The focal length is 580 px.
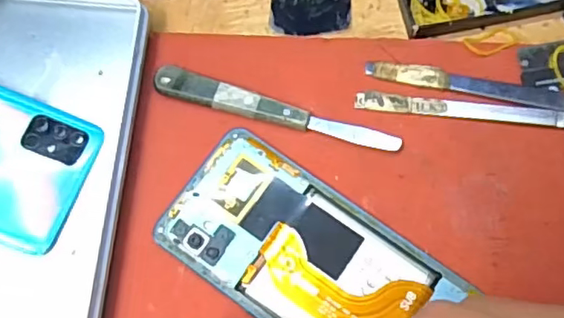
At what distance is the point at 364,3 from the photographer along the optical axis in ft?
1.095

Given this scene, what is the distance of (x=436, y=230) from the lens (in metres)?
0.293

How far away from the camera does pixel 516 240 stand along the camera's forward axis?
0.951 ft

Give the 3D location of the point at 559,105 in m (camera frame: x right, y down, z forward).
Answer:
(0.148, -0.028, 0.303)

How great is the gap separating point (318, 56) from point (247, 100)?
0.049m

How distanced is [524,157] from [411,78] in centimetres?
7.3

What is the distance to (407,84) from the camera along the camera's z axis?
311mm

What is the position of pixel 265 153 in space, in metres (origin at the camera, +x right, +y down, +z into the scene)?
(-0.008, -0.003, 0.300)

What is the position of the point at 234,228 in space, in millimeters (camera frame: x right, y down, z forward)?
(-24, 35, 291)

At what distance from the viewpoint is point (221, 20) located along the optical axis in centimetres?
33.5

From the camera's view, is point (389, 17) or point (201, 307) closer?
point (201, 307)

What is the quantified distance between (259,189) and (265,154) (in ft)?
0.062

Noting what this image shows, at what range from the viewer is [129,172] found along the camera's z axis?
30.4 centimetres

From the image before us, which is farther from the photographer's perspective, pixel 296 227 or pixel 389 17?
pixel 389 17

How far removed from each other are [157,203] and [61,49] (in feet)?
0.319

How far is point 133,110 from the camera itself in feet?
0.989

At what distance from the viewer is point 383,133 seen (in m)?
0.304

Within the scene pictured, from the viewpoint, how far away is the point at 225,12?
0.337 meters

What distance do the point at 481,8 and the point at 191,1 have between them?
16.7cm

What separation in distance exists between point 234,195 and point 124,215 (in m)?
0.057

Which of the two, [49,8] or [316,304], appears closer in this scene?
[316,304]
